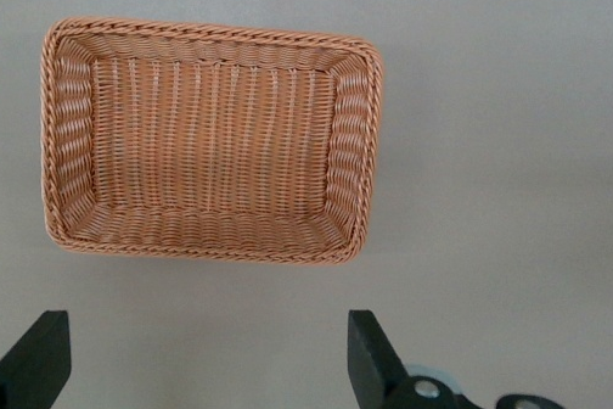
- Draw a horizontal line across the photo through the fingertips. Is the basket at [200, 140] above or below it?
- In the photo, the basket at [200, 140] is above the fingertips.
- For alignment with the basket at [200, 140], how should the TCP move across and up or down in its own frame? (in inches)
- The horizontal and vertical correction to target the basket is 1.4 inches left and 1.2 inches up.
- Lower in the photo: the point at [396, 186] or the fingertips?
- The fingertips are lower in the photo.
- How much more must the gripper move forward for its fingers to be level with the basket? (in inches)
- Depth-wise, along the approach, the basket lies in front of the fingers by 15.0 inches.
